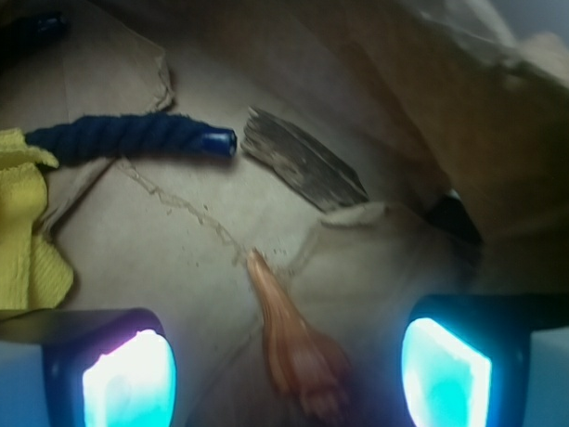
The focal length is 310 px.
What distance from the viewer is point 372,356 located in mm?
141

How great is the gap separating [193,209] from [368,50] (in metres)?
0.10

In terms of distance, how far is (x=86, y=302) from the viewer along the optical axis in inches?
5.22

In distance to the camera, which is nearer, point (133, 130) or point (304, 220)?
point (133, 130)

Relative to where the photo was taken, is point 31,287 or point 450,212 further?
point 450,212

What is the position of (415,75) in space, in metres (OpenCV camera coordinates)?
(0.041, -0.044, 0.097)

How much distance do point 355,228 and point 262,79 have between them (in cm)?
8.6

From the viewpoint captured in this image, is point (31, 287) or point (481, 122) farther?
point (31, 287)

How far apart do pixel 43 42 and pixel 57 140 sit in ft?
0.21

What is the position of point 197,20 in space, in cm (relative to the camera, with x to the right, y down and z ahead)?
(-4.3, -9.5, 14.6)

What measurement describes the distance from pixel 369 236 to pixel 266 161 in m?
0.06

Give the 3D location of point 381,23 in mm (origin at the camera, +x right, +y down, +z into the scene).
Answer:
(31, -60, 95)

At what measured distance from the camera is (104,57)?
145mm

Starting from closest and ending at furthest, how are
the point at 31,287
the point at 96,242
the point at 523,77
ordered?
the point at 523,77 → the point at 31,287 → the point at 96,242

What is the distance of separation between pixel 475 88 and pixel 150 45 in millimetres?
146

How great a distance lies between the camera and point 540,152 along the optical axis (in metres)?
0.07

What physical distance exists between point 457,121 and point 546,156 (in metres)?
0.03

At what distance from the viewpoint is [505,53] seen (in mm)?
66

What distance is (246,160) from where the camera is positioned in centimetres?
15.0

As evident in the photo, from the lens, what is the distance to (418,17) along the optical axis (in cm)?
8.2

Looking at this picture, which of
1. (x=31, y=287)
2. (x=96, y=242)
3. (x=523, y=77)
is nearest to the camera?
(x=523, y=77)

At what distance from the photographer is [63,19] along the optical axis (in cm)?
14.1

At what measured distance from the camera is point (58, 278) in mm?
119
